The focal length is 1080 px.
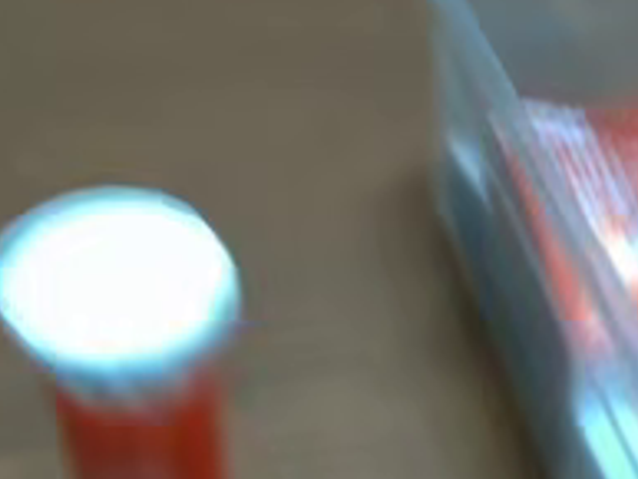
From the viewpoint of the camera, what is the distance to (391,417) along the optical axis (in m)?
0.320

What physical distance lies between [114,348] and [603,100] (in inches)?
10.54

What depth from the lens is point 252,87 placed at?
451 millimetres

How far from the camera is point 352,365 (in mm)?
336

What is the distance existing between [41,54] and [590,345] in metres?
0.300

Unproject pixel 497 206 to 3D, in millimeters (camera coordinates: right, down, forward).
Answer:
(53, -10, 314)

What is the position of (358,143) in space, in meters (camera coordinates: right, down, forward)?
(0.017, -0.038, 0.422)

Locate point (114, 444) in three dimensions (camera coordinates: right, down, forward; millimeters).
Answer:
(-31, 32, 177)

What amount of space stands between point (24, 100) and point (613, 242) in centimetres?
25.9

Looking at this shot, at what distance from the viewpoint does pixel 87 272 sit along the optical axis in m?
0.173

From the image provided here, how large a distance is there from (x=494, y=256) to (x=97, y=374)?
185 mm

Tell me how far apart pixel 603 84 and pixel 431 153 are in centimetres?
7.3

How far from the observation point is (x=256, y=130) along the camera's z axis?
1.406 ft

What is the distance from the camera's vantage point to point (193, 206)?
0.394m

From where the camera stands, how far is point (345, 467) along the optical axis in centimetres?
30.8

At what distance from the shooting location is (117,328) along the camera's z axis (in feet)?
0.539

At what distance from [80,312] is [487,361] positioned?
192mm

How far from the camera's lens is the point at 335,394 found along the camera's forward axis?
32.8cm
